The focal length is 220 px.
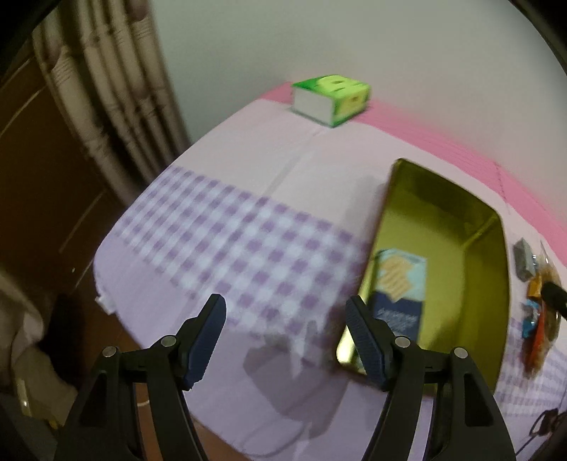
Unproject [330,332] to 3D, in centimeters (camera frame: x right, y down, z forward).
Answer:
(4.1, 8.2, 17.7)

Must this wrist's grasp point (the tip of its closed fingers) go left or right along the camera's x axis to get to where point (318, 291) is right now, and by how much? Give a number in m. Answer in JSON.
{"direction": "right", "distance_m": 0.031}

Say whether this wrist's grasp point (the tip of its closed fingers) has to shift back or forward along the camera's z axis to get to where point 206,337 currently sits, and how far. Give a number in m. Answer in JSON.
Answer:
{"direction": "back", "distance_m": 0.051}

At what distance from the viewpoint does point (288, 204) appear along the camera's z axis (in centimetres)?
24.7

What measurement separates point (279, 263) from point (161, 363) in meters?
0.16

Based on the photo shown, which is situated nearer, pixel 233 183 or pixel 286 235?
pixel 286 235

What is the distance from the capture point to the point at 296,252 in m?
0.22

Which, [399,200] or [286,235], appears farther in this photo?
[399,200]

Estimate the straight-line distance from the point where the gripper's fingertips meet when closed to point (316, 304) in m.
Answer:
0.07

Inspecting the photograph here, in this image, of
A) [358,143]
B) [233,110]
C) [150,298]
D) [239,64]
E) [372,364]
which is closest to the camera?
[372,364]

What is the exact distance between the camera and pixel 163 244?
8.91 inches

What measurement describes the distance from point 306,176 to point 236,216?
0.341ft

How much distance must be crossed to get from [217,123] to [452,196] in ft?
2.65

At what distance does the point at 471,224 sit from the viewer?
23.0 centimetres

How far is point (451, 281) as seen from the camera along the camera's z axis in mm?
193

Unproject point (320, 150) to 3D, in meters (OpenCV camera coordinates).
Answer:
(0.054, -0.132, 0.301)

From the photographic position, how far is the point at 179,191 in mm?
268

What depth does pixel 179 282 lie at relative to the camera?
20.4 cm

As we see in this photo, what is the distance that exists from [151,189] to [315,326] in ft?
0.94

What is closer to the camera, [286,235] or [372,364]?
[372,364]

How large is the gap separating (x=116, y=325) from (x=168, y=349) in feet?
3.10

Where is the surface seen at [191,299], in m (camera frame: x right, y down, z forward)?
(-0.090, 0.058, 0.194)

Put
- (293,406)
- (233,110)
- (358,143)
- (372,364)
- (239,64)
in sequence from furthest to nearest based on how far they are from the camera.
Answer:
(233,110) > (239,64) > (358,143) > (293,406) > (372,364)

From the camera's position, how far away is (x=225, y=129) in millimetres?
342

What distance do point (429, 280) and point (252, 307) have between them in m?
0.19

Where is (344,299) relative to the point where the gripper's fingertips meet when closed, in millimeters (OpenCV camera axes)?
(56, 20, 61)

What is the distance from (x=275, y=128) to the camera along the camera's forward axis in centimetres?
33.6
